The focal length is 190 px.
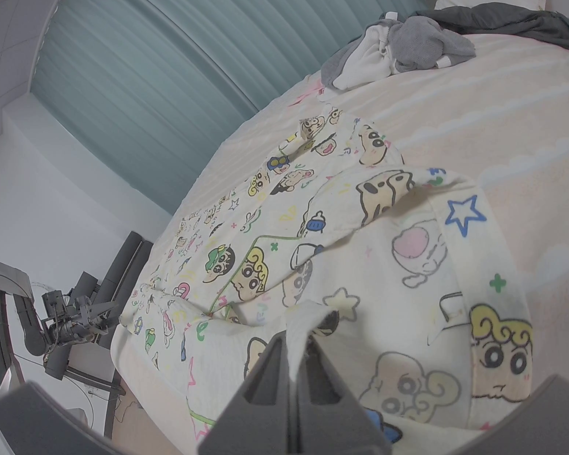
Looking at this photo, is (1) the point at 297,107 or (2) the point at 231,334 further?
(1) the point at 297,107

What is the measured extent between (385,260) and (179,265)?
1.220 feet

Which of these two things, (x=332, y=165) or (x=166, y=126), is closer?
(x=332, y=165)

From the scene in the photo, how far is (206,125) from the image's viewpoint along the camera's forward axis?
1.44m

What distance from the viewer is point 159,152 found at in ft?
5.24

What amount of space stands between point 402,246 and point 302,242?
0.07 meters

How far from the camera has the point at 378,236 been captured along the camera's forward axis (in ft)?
0.37

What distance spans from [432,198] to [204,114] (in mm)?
1742

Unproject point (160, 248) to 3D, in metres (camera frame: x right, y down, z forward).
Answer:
(-0.451, 0.074, 0.610)

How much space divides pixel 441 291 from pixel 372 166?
4.21 inches

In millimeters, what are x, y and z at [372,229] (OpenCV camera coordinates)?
(57, 1, 116)

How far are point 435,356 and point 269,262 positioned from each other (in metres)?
0.14

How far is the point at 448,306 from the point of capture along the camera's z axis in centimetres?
6.7

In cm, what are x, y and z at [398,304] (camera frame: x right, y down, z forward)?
(5.8, 3.9, 8.4)

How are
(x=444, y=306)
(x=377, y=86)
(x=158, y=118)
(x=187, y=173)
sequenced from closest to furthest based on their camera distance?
(x=444, y=306)
(x=377, y=86)
(x=158, y=118)
(x=187, y=173)

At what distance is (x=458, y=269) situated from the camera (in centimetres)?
7.2

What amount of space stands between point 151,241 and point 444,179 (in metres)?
2.43

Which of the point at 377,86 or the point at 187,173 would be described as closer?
the point at 377,86

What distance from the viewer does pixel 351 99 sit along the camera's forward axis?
29.8 centimetres

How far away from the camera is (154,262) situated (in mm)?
555

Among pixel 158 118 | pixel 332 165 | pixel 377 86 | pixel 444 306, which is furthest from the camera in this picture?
pixel 158 118

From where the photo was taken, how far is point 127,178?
176.4 cm

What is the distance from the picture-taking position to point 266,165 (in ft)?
0.95
